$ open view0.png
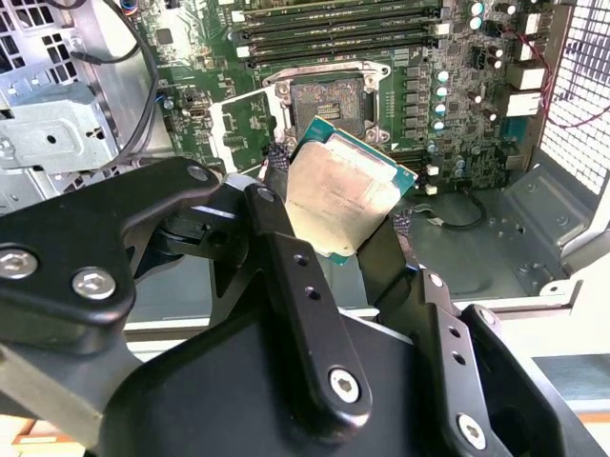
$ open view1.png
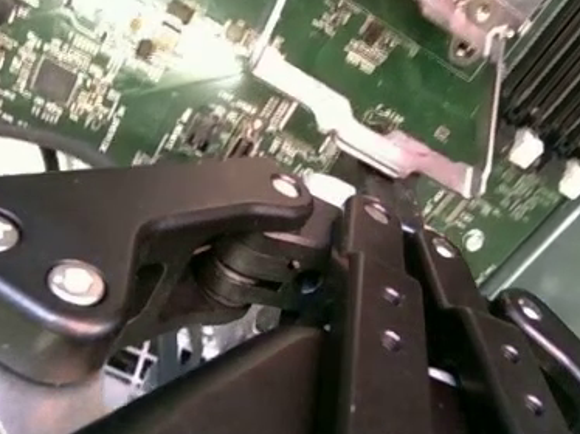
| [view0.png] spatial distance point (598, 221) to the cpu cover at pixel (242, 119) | 10.5 inches. |
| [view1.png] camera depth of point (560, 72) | 7.1 inches. |
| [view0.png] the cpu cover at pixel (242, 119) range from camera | 12.9 inches. |
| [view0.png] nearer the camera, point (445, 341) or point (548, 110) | Point (445, 341). |
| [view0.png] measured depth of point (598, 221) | 8.8 inches. |
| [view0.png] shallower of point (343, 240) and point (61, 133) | Point (343, 240). |
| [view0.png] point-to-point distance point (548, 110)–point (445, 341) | 10.6 inches. |
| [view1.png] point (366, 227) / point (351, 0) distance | 3.4 inches. |
